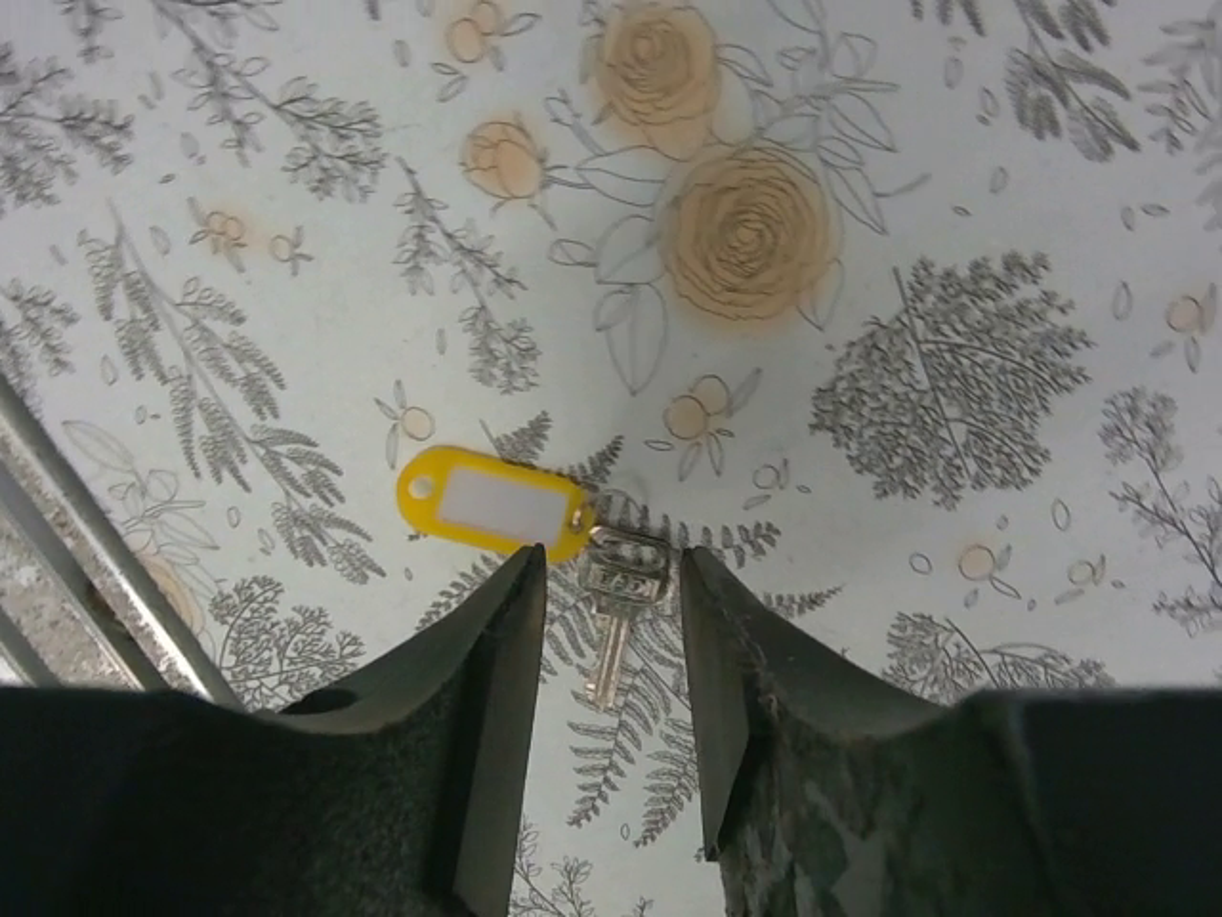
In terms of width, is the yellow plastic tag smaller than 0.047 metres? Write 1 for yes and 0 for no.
1
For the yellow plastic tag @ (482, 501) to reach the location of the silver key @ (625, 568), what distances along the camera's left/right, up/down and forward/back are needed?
Right by 0.036 metres, then down by 0.017 metres, then forward by 0.007 metres.
